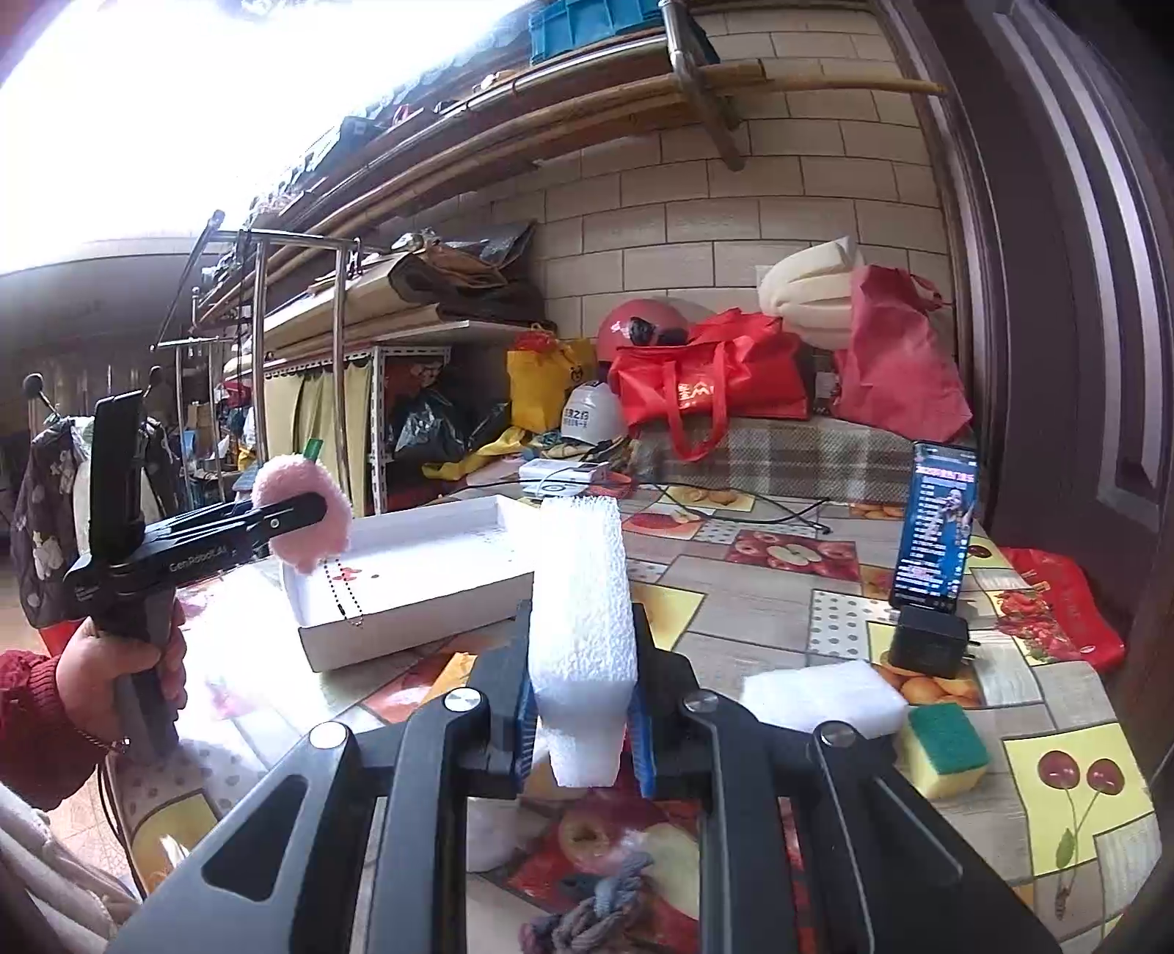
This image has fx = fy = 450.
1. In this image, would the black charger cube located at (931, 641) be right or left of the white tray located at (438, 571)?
right
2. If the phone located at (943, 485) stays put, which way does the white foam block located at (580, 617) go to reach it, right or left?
right
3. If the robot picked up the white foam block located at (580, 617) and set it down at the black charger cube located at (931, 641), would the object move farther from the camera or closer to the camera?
farther
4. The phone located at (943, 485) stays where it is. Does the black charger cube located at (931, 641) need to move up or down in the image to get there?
up
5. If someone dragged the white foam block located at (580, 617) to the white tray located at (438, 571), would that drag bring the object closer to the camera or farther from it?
farther
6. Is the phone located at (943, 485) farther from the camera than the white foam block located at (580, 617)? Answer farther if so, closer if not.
farther
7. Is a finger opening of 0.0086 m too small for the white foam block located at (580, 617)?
Yes
